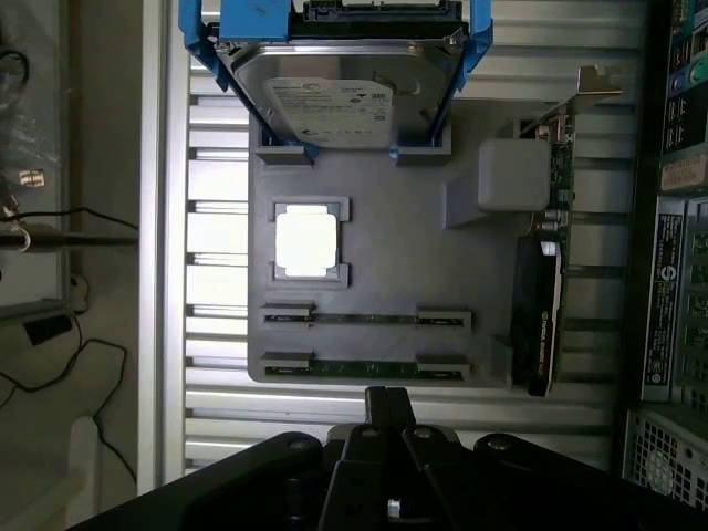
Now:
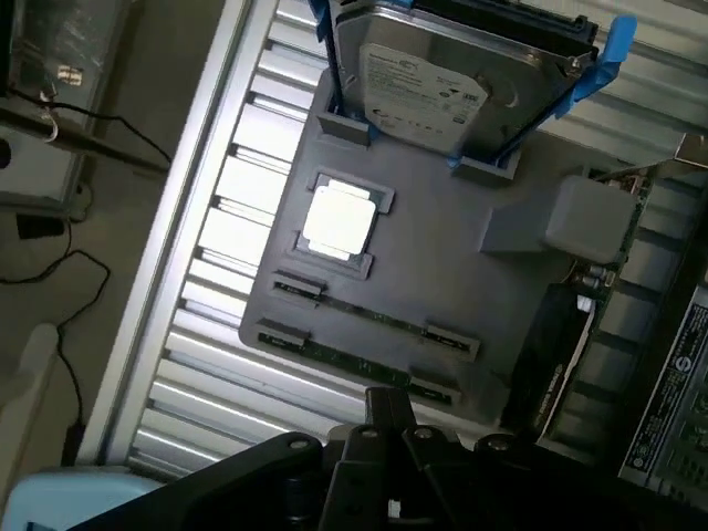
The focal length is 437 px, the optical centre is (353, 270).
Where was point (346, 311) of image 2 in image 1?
[340, 322]
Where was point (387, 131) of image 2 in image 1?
[324, 145]
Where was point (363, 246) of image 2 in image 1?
[336, 257]
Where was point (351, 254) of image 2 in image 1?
[327, 269]
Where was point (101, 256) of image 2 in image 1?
[113, 337]
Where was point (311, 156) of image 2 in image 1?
[263, 190]
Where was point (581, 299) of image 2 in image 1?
[545, 245]
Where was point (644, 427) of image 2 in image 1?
[651, 344]
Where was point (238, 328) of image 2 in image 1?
[246, 368]
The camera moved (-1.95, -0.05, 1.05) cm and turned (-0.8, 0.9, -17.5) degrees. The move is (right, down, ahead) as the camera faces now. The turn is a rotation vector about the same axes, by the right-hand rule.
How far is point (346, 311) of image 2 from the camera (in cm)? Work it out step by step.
In image 1: (340, 322)
Lens distortion: small
Corrected for the turn = (340, 322) rotated by (0.8, -0.9, 17.5) degrees = (319, 309)
Disparity in x = 319 - 346 = -27 px
Pixels from centre = 319 - 353 = -34 px
Depth = (focal length · move right - pixels from centre · move ahead) / disparity = (437 · (-1.95) - (-34) · 1.05) / (-27) = (-852.15 - (-35.7)) / (-27) = -816.45 / (-27) = 30.2 cm
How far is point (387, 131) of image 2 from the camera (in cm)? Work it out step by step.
In image 1: (324, 145)
Lens distortion: small
Corrected for the turn = (324, 145) rotated by (0.8, -0.9, 17.5) degrees = (357, 134)
Disparity in x = 357 - 387 = -30 px
Pixels from centre = 357 - 353 = 4 px
Depth = (focal length · move right - pixels from centre · move ahead) / disparity = (437 · (-1.95) - 4 · 1.05) / (-30) = (-852.15 - 4.2) / (-30) = -856.35 / (-30) = 28.5 cm
